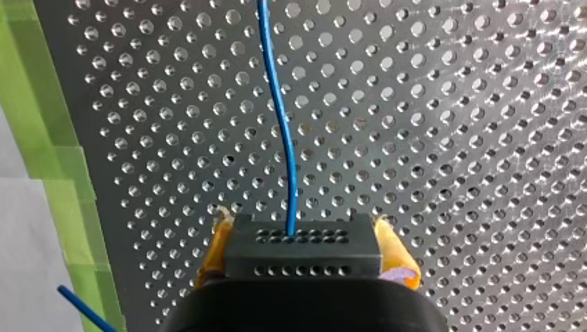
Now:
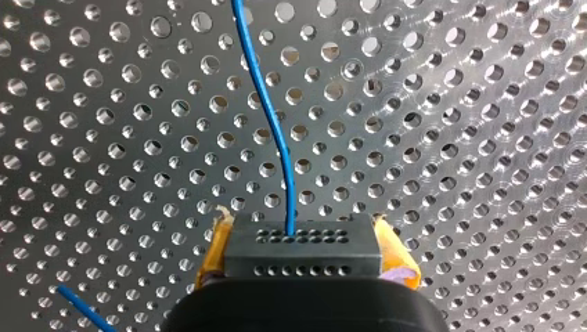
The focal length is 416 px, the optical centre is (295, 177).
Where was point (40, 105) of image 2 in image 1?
[195, 199]
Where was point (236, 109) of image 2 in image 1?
[323, 206]
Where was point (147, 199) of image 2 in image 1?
hidden
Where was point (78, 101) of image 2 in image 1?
[220, 197]
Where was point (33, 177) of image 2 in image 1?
[181, 244]
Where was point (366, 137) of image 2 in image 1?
[411, 227]
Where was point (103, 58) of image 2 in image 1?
[240, 173]
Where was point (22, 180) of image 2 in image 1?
[174, 245]
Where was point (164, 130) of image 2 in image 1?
[273, 217]
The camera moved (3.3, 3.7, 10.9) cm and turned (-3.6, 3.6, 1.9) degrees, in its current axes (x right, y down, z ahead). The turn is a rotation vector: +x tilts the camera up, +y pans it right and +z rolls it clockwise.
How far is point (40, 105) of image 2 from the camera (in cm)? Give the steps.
Same point in image 1: (195, 199)
Lens distortion: small
Without the rotation = (195, 199) rotated by (3.6, -3.6, -1.9) degrees = (167, 177)
Shift in x = 167 - 40 = 127 px
Pixels from centre = 167 - 295 = -128 px
Depth = (focal length · move right - pixels from centre · move ahead) / shift = (416 · 3.3 - (-128) · 10.9) / 127 = (1372.8 - (-1395.2)) / 127 = 2768 / 127 = 21.8 cm
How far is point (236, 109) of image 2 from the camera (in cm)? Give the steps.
Same point in image 1: (323, 206)
Lens distortion: small
Without the rotation = (323, 206) rotated by (3.6, -3.6, -1.9) degrees = (297, 179)
Shift in y = 179 - 109 = 70 px
Pixels from centre = 179 - 177 = 2 px
Depth = (focal length · move down - pixels from centre · move ahead) / shift = (416 · 3.7 - 2 · 10.9) / 70 = (1539.2 - 21.8) / 70 = 1517.4 / 70 = 21.7 cm
